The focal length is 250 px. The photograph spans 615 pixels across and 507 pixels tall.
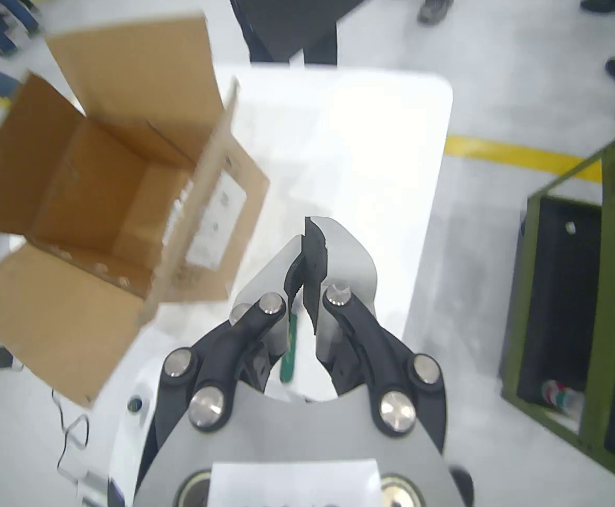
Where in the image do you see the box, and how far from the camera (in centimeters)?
[61,278], 32.0 centimeters

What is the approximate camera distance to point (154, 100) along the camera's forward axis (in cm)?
31.9

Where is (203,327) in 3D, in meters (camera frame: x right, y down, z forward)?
(-0.189, 0.131, 0.452)

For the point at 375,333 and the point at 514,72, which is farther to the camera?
the point at 514,72

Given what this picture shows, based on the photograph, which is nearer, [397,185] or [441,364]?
[397,185]

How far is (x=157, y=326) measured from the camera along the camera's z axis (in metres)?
0.473

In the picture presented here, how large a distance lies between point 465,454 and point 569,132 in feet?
4.430

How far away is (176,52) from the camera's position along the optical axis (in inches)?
10.21

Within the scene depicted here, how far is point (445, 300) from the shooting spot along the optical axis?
3.065 ft

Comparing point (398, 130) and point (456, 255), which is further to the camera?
point (456, 255)

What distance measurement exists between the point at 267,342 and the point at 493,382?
1.094m

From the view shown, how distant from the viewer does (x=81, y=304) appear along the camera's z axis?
29.4cm

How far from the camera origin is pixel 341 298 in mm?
87

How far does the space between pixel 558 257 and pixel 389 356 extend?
1042 mm

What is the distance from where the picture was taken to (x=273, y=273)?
0.105 m

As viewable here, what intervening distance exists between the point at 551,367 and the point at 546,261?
32.1cm

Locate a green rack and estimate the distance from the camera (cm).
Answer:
[563, 263], 75.3 cm

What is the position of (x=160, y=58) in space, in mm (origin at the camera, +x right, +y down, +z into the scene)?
(-176, -230, 270)

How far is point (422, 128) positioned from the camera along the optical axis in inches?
16.68
